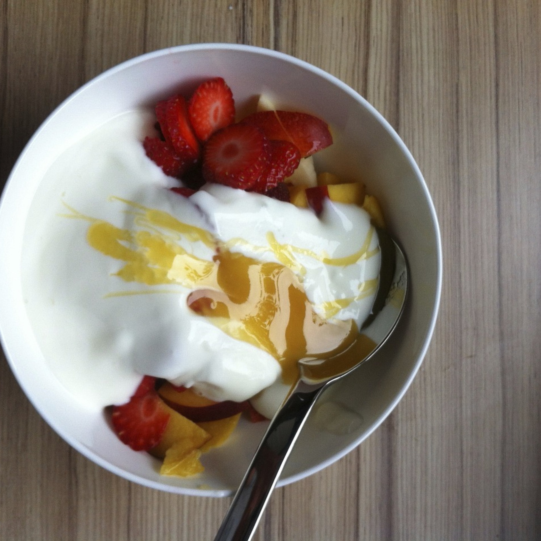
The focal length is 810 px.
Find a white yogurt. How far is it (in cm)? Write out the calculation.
Location: (159, 314)
Opposite edges: (24, 268), (376, 276)
Size in pixels = sqrt((376 - 24)^2 + (276 - 268)^2) = 352 px
True size: about 12.8 cm
Depth = focal length * true size / size in pixels = 810 * 12.8 / 352 = 29.5 cm
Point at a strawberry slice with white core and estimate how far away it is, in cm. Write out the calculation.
Location: (236, 156)
Opposite edges: (203, 177), (266, 137)
Size in pixels = sqrt((266 - 203)^2 + (177 - 137)^2) = 75 px
True size: about 2.7 cm
Depth = focal length * true size / size in pixels = 810 * 2.7 / 75 = 29.2 cm
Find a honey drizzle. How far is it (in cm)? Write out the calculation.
Location: (233, 284)
Opposite edges: (64, 215), (356, 336)
Size in pixels = sqrt((356 - 64)^2 + (336 - 215)^2) = 316 px
True size: about 11.6 cm
Depth = focal length * true size / size in pixels = 810 * 11.6 / 316 = 29.7 cm
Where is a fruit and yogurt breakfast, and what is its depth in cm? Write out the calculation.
Location: (195, 267)
Opposite edges: (81, 400), (319, 121)
Size in pixels = sqrt((319 - 81)^2 + (400 - 121)^2) = 367 px
True size: about 13.5 cm
Depth = focal length * true size / size in pixels = 810 * 13.5 / 367 = 29.8 cm
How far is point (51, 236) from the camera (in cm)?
29.5
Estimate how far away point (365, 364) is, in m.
0.318
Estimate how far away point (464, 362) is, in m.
0.337
